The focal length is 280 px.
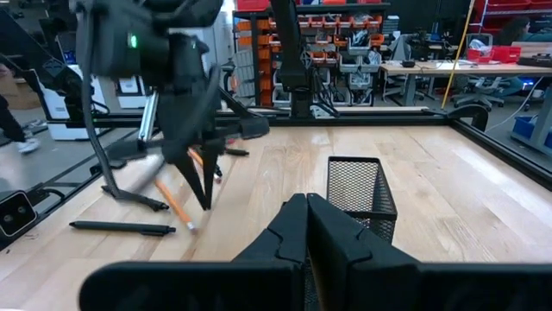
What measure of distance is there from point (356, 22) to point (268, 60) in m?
0.800

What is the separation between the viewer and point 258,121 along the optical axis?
33.3 cm

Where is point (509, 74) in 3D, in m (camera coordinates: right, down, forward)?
(1.677, -0.586, 1.976)

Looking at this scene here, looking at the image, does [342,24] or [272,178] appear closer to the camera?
[272,178]

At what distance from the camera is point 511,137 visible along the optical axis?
2.692 metres

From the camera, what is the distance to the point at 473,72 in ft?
6.517

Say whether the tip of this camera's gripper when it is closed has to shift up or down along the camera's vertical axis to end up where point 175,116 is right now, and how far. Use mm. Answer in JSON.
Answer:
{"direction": "up", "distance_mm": 58}

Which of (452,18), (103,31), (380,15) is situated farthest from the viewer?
(452,18)

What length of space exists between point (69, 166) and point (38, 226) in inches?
99.47

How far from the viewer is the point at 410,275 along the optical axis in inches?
1.37

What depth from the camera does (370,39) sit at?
209.4 cm

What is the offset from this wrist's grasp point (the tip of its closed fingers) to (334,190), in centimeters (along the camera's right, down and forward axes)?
(5.2, 1.9, 19.4)

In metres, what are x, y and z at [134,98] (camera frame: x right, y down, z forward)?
(-1.882, -0.766, 3.637)

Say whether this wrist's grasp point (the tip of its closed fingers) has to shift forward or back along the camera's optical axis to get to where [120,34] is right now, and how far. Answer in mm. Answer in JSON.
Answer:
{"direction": "forward", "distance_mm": 134}

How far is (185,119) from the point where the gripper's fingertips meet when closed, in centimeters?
20.2

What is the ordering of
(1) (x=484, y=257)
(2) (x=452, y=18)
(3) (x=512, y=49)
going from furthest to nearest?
(2) (x=452, y=18) > (3) (x=512, y=49) > (1) (x=484, y=257)

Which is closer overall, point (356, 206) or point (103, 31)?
point (103, 31)

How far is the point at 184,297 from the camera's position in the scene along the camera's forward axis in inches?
1.35

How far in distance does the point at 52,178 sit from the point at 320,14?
2469 millimetres

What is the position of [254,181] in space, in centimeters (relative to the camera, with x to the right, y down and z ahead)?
(-3.6, 4.2, 45.9)

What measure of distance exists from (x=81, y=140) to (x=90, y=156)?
0.595 metres

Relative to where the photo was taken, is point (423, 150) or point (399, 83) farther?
point (399, 83)

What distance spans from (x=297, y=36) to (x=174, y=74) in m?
0.355

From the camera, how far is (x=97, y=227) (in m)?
0.352

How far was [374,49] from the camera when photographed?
211.6cm

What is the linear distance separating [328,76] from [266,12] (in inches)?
29.23

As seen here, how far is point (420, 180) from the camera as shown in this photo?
1.476 feet
